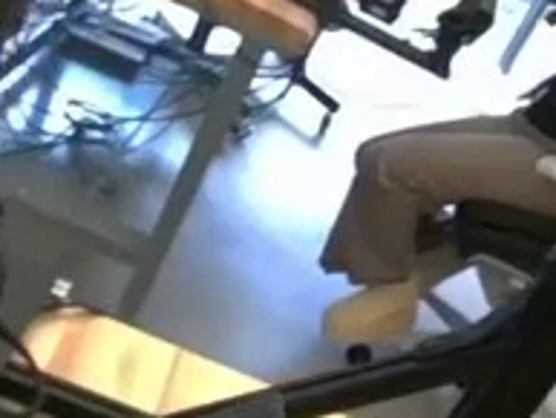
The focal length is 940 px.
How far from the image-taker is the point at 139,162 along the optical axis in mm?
2718

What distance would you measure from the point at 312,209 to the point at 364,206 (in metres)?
0.80

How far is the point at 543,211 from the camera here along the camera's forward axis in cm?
203.6

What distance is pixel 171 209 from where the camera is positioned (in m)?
2.05

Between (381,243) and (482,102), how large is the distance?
1.384ft

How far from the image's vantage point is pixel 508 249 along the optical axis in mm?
2104

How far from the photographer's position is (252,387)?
0.80 metres

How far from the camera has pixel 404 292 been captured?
2.35 meters

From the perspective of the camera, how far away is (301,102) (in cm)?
365.9

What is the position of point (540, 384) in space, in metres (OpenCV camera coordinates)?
(0.161, 0.108, 0.559)

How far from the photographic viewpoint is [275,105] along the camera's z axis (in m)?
3.62

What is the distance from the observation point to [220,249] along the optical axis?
2.63 meters

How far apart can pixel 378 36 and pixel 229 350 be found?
2.707ft

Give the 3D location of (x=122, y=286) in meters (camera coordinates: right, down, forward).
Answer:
(-0.363, 0.187, 2.225)

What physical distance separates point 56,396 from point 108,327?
0.407 feet

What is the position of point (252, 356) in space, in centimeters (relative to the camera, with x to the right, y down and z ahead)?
(-6.0, 36.1, 227.4)
